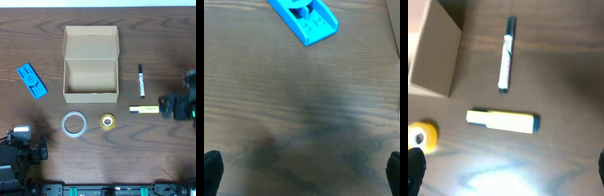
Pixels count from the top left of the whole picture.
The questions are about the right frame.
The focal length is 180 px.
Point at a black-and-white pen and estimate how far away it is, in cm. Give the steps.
Location: (506, 54)
Opposite edges: (502, 93), (511, 16)
Size in pixels = √((511 - 502)² + (93 - 16)²) = 78 px
Real size ≈ 14.2 cm
Depth = focal length · real size / size in pixels = 180 · 14.2 / 78 = 32.8 cm
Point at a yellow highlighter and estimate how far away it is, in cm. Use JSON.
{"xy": [502, 121], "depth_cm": 28.3}
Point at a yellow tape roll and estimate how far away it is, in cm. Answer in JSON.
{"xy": [420, 136], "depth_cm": 31.9}
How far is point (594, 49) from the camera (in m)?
0.291
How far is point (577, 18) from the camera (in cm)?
30.7
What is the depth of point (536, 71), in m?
0.302
